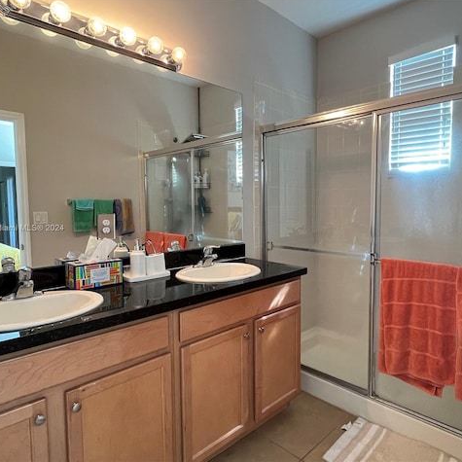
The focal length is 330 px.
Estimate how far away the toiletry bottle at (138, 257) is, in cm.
159.4
